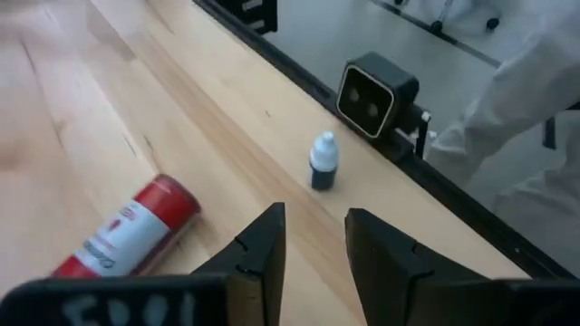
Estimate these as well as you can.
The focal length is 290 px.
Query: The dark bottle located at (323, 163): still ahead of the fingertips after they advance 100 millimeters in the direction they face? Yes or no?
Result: No.
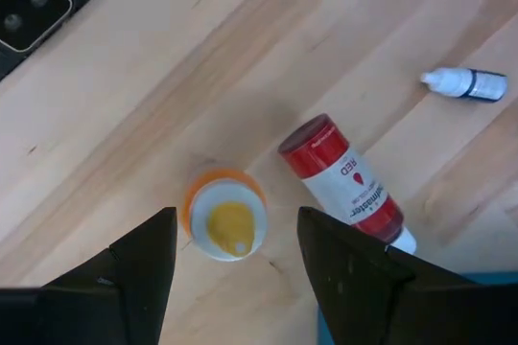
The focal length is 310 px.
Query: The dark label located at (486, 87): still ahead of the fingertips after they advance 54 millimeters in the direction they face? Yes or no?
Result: Yes.
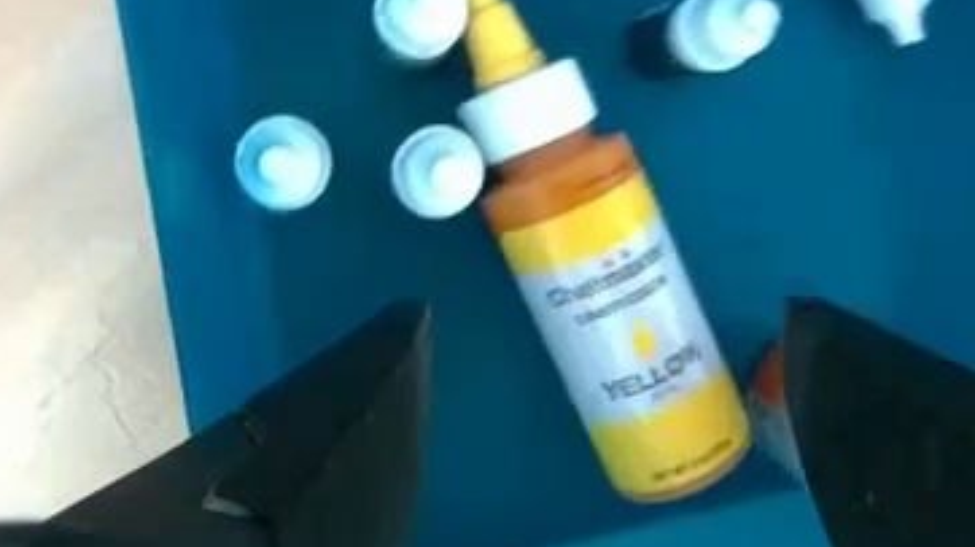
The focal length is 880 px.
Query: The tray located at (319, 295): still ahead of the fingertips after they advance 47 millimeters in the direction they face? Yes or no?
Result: Yes.
